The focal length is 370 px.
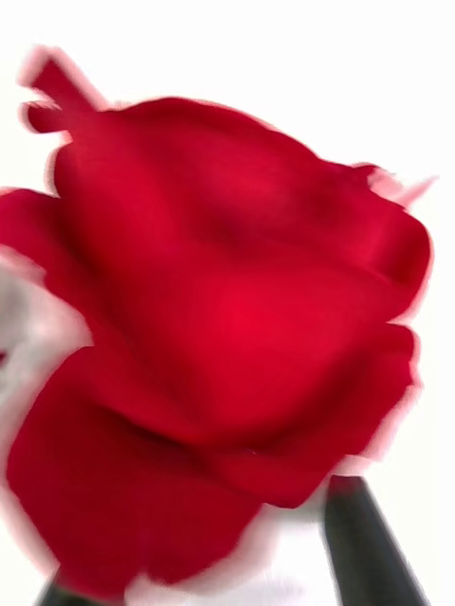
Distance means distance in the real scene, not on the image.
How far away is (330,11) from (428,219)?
0.212 feet

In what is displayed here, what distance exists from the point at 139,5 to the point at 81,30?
1.9cm

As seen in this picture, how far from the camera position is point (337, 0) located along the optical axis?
10.3 cm

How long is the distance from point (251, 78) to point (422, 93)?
0.047 meters

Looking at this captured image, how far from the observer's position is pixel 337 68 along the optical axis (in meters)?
0.103

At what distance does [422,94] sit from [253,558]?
13.7 cm

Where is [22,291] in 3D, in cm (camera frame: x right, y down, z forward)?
(-5.9, -0.4, 10.9)

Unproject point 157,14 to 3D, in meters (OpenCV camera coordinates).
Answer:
(-0.019, -0.085, 0.107)

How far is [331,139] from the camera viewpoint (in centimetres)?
10.3

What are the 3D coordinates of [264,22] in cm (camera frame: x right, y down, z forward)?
(1.2, -8.0, 10.5)

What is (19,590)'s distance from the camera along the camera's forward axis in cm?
10.9

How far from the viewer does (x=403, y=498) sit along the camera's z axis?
0.100m

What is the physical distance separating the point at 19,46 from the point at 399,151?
0.381 feet

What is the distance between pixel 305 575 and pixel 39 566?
7.8cm

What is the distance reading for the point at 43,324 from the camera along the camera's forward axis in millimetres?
108

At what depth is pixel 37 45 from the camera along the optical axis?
4.38 inches

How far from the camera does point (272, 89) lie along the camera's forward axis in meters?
0.104

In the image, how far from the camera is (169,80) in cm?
10.7
